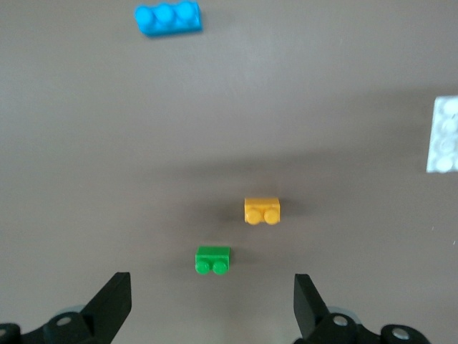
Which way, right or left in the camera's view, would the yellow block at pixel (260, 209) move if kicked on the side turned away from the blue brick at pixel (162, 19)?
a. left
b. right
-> a
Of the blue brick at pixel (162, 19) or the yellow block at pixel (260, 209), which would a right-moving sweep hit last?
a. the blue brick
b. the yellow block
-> b
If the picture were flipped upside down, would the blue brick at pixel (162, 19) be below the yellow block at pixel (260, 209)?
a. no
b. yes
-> b
